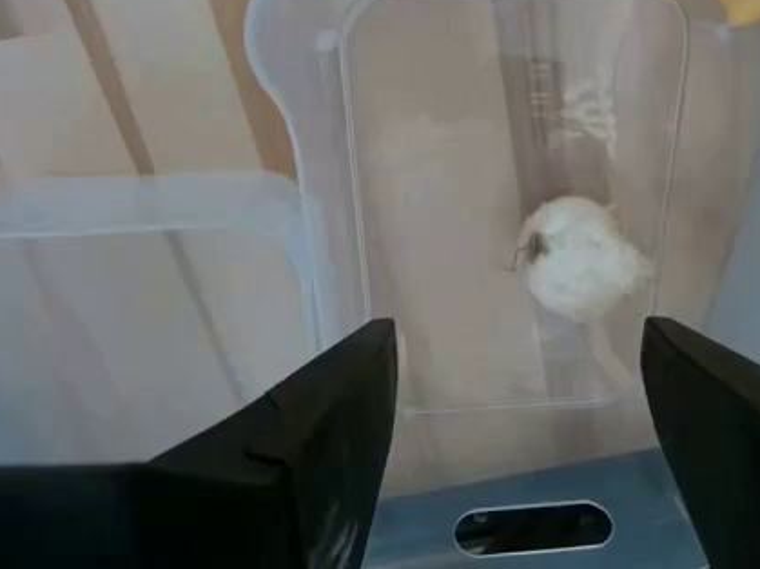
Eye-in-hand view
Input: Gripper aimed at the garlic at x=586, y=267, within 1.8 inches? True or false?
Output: True.
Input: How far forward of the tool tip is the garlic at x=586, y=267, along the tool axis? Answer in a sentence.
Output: Along where the gripper points, the separation between its tips and the garlic at x=586, y=267 is 83 millimeters.
